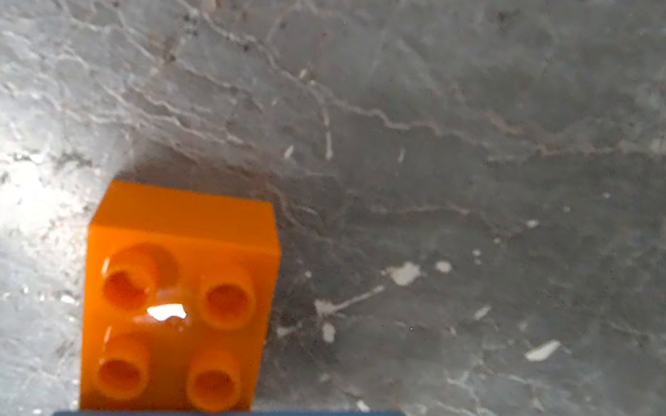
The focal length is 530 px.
The camera sees the surface at (356,190) at a depth of 10.6cm.
The vector from the surface at (370,277) to the surface at (5,175) has a length of 7.5cm.
From the viewpoint of this photo, the surface at (5,175) is 9.2cm away.
The distance from the camera to the surface at (370,277) is 11.4cm.
